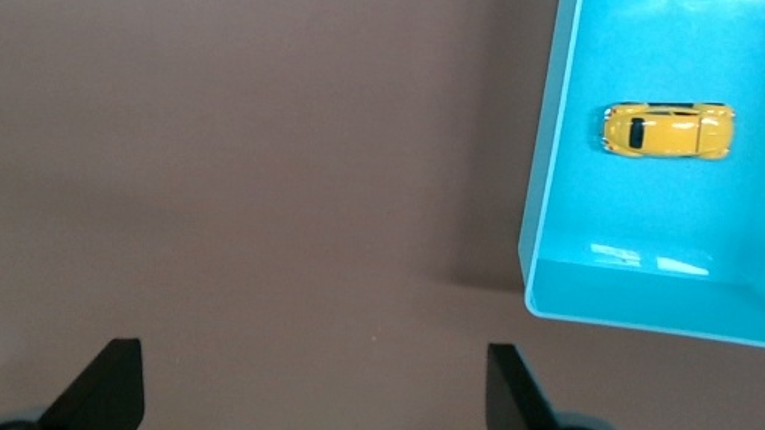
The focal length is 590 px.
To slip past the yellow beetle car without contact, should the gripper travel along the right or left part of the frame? Left
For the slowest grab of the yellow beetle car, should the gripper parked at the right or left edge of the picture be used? Left
